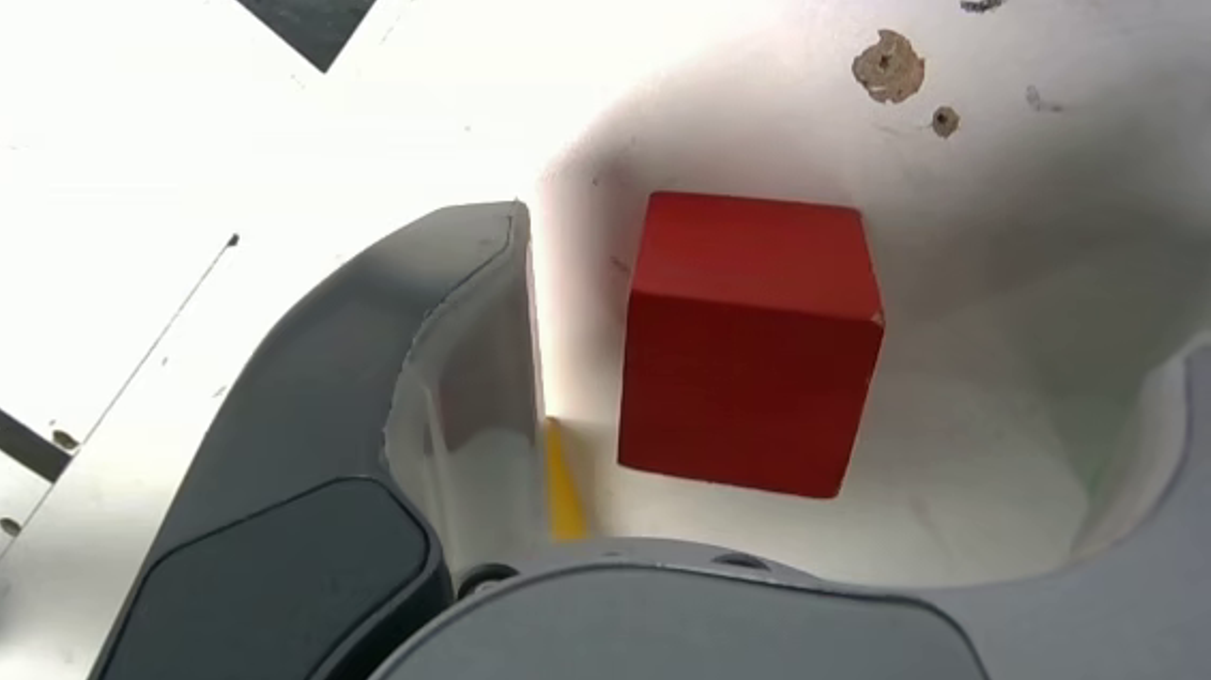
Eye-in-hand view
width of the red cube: 4 cm.
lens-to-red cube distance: 14 cm.
